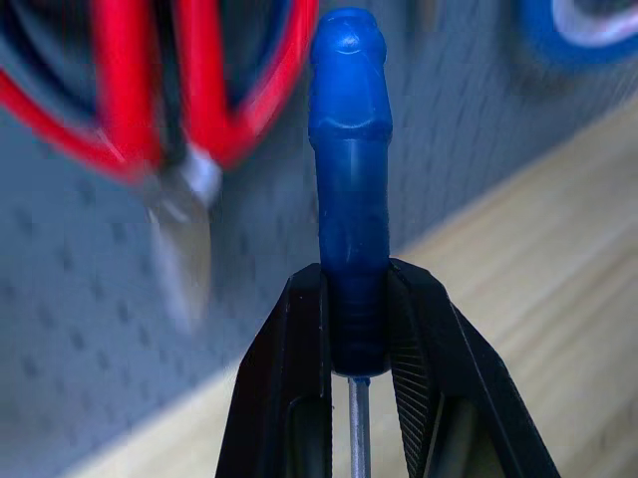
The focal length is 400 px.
Say the depth of the surface at (335, 279). (Unit: mm) Return JSON.
Answer:
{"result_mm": 89}
Which is more close to camera, the surface at (150, 325) or the surface at (397, 357)? Return JSON.
Answer:
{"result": "surface at (397, 357)"}
Tell me the distance from the camera to the surface at (119, 229). (Unit: mm) Return JSON.
Answer:
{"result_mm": 173}
